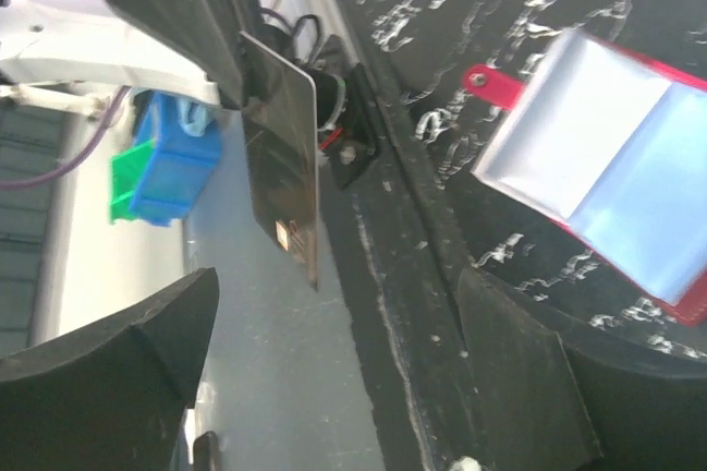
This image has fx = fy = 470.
Q: The wallet @ (643, 154) sits on which side of the fingers, left or right?
A: right
Q: Would the hand remain short of the wallet @ (643, 154) following a 5 cm forward move along its axis?
A: Yes.
